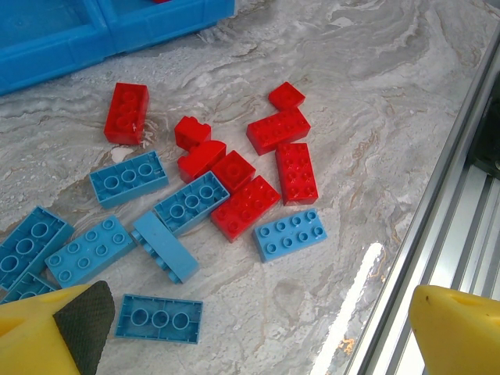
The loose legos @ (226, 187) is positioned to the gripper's left.
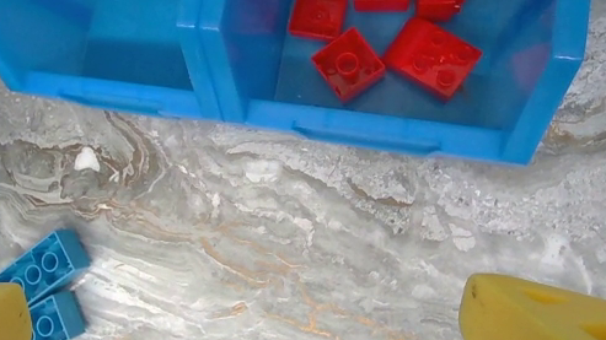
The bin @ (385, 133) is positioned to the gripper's right.
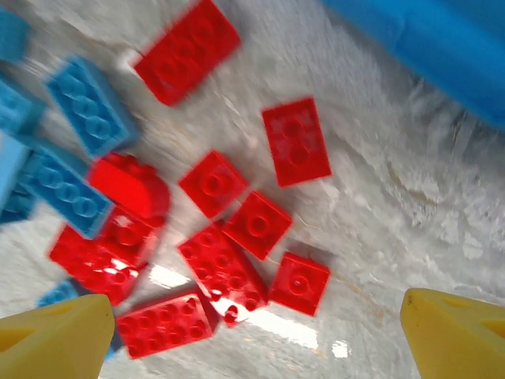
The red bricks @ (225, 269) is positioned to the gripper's left.
